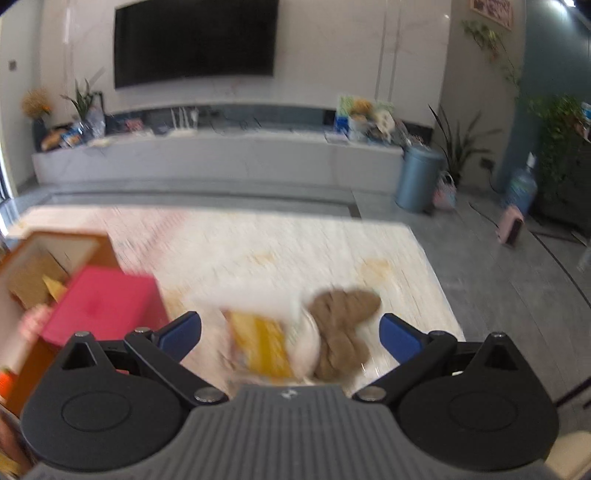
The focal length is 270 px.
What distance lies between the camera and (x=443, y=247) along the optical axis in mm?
1313

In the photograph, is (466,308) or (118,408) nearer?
(118,408)

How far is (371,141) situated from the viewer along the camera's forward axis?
1.673m

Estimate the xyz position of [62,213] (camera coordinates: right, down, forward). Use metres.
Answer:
(-0.665, -0.104, 0.592)

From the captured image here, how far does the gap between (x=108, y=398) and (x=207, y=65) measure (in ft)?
6.250

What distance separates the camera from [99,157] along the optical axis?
1.642 meters

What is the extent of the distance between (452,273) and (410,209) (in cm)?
59.1

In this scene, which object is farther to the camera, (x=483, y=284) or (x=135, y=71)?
(x=135, y=71)

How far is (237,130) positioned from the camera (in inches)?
67.22

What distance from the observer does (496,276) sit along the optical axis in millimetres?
1143

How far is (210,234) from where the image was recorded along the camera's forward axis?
550 millimetres

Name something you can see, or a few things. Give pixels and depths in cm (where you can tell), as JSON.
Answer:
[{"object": "water jug", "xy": [521, 186]}, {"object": "brown soft toy", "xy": [341, 325], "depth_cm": 31.6}, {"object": "open orange box", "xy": [55, 254], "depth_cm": 36.1}, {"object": "long grey TV bench", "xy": [221, 158], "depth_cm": 167.9}, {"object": "red box", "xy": [101, 306], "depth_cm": 23.3}, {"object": "wall-mounted TV", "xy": [195, 40], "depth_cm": 131.7}]

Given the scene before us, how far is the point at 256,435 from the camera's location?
0.047m

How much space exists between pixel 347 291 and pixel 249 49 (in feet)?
5.479

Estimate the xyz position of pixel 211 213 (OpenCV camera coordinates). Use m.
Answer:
(-0.185, -0.080, 0.615)

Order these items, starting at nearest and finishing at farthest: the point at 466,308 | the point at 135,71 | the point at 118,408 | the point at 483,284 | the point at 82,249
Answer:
1. the point at 118,408
2. the point at 82,249
3. the point at 466,308
4. the point at 483,284
5. the point at 135,71

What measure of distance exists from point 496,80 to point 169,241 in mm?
2377

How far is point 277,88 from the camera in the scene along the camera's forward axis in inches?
63.68
